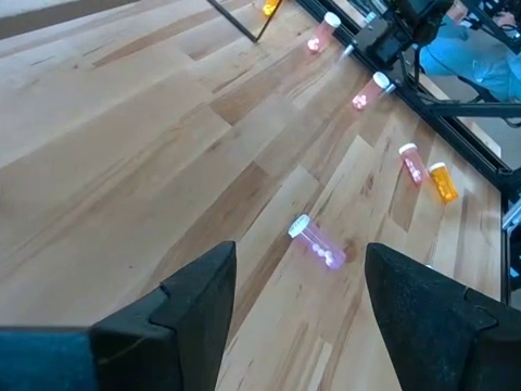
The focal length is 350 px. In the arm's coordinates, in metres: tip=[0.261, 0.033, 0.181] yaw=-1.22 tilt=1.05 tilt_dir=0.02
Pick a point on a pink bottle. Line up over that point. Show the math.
Pink bottle: at (303, 231)
Where the gripper would land: (153, 363)
Error right in the picture: about 0.123 m
Error up in the picture: about 0.134 m
Picture right, in the arm's axes = (cos(yaw), sin(yaw)) = (cos(-1.22), sin(-1.22)) = (0.344, -0.939)
Picture up, in the arm's axes = (-sin(yaw), cos(yaw)) = (0.939, 0.344)
Move = error right * picture right + error up * picture up = 0.123 * (0.344, -0.939) + 0.134 * (0.939, 0.344) = (0.168, -0.069) m
Goal = tip + move = (0.261, 0.033) + (0.168, -0.069) = (0.429, -0.036) m
Distance to move = sqrt(0.168^2 + (-0.069)^2) = 0.182 m
Lined up before the move (within 0.02 m)? 0.182 >= 0.02, so no
